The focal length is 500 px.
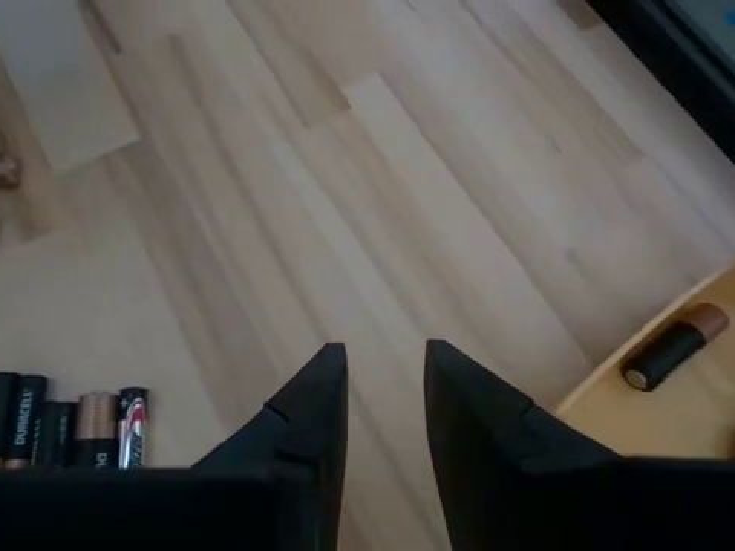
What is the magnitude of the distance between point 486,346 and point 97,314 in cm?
16.1

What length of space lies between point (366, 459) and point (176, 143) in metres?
0.16

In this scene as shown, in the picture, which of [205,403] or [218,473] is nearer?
[218,473]

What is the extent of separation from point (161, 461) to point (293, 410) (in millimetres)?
137

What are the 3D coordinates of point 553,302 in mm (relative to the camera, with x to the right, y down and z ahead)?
(81, 12, 225)

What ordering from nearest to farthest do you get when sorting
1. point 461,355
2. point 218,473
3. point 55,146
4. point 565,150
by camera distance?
point 218,473 < point 461,355 < point 55,146 < point 565,150

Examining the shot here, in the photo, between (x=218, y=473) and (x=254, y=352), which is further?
(x=254, y=352)

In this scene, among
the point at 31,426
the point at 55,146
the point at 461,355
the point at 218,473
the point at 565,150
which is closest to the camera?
the point at 218,473

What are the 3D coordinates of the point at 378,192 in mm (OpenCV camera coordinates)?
(5, -38, 231)

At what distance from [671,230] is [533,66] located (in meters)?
0.11

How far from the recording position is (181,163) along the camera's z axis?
0.729 feet

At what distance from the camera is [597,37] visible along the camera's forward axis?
0.28 meters

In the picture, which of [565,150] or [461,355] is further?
[565,150]

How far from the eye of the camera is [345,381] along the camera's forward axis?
88 mm

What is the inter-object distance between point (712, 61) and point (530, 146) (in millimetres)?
102

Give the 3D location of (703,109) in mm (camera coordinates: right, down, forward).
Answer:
(170, -84, 265)

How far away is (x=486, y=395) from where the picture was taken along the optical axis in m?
0.08

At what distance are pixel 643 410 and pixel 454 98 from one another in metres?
0.17

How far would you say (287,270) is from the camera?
212mm

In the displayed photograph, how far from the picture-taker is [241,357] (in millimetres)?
197

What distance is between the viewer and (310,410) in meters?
0.07

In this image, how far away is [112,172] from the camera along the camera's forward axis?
0.709ft

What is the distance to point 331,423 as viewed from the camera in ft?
0.23
